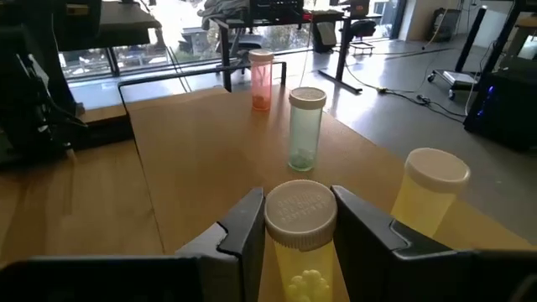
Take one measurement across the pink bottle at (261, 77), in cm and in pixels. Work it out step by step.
Actual size: about 6.6 cm
Edge pixels: (261, 49), (261, 110)
Size in the image = 110 - 49 = 61 px
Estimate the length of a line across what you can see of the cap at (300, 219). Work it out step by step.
Actual size: about 2.5 cm
Edge pixels: (300, 180), (300, 250)
Size in the image = 250 - 180 = 70 px
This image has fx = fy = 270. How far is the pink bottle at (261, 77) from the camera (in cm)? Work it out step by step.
Distance from the camera = focal length * actual size / size in the image = 270 * 6.6 / 61 = 29.2 cm
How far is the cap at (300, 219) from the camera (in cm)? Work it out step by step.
Distance from the camera = focal length * actual size / size in the image = 270 * 2.5 / 70 = 9.6 cm
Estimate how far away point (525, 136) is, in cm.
203.4
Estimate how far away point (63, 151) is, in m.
0.464
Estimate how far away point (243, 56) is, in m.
3.047
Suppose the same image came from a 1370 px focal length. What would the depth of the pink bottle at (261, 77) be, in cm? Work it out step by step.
Distance from the camera = focal length * actual size / size in the image = 1370 * 6.6 / 61 = 148.2 cm
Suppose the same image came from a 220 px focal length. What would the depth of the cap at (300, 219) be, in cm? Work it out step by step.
Distance from the camera = focal length * actual size / size in the image = 220 * 2.5 / 70 = 7.9 cm
